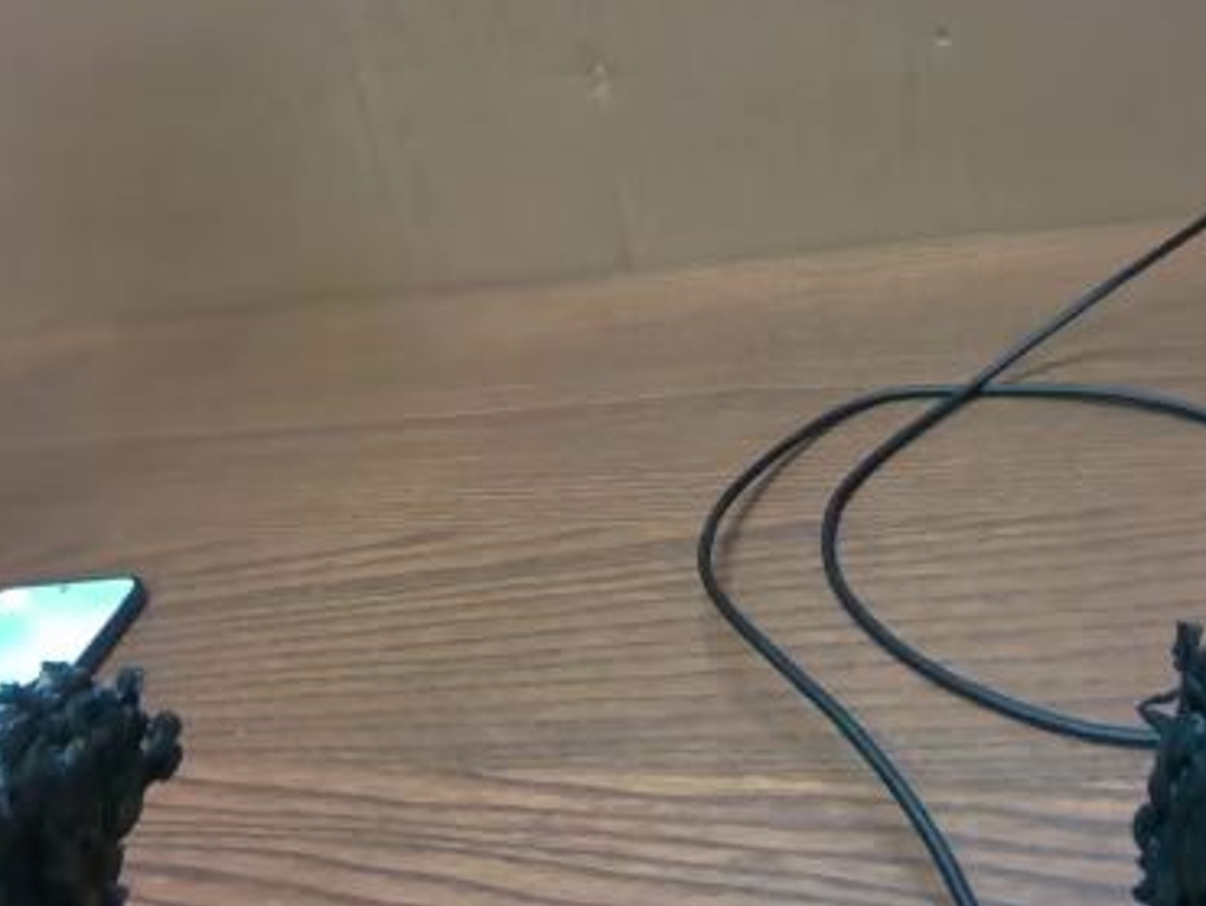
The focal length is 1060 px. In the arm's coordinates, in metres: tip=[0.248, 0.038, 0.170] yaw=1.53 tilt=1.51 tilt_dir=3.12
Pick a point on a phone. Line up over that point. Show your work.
Phone: pixel (37, 624)
Going straight down, the gripper lands: below the image
Gap right in the image ≈ -0.294 m
Gap up in the image ≈ 0.254 m
Image right, in the arm's axes = (cos(yaw), sin(yaw)) = (cos(1.53), sin(1.53)) = (0.041, 0.999)
Image up, in the arm's axes = (-sin(yaw), cos(yaw)) = (-0.999, 0.041)
Move = gap right · image right + gap up · image up = -0.294 · (0.041, 0.999) + 0.254 · (-0.999, 0.041) = (-0.266, -0.283) m
Target = tip + move = (0.248, 0.038) + (-0.266, -0.283) = (-0.018, -0.245) m
Distance to move = √((-0.266)² + (-0.283)²) = 0.388 m
Lined up before moving (within 0.02 m)? 0.388 ≥ 0.02, so no
